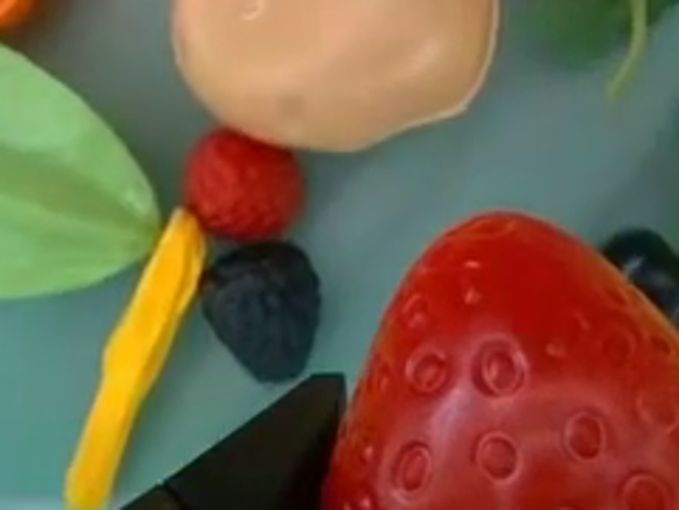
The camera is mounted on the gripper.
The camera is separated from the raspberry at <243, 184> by 0.168 m.
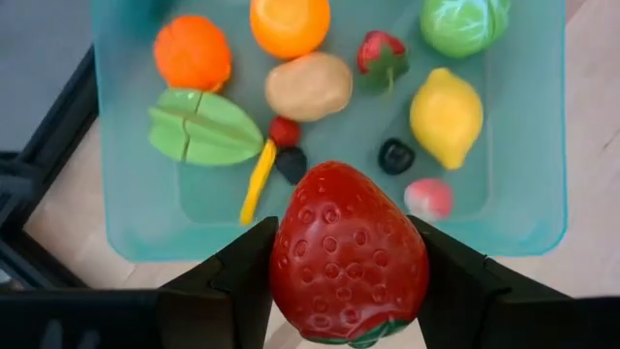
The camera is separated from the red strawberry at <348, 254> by 0.071 m.
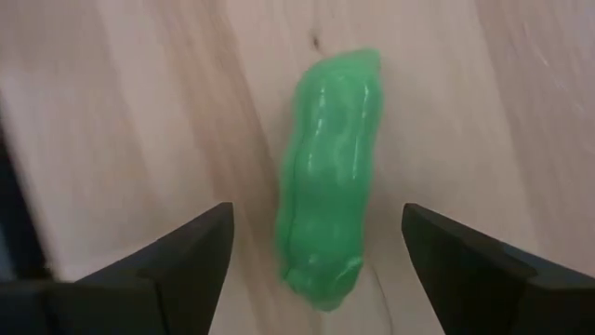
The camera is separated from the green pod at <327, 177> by 0.089 m.
